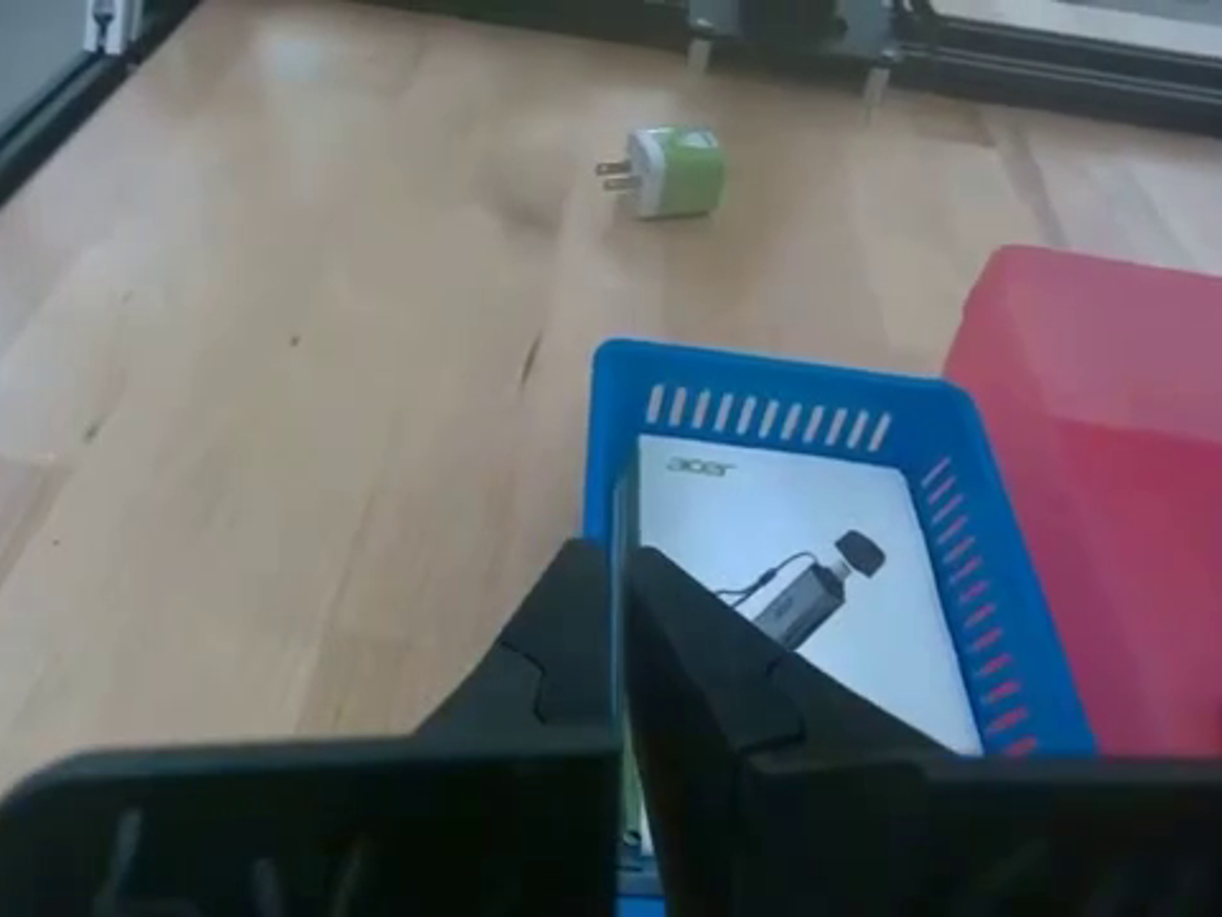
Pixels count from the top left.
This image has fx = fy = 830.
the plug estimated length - 5.9 centimetres
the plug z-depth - 36.4 centimetres
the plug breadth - 4.0 centimetres
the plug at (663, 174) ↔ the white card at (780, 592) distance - 21.7 centimetres
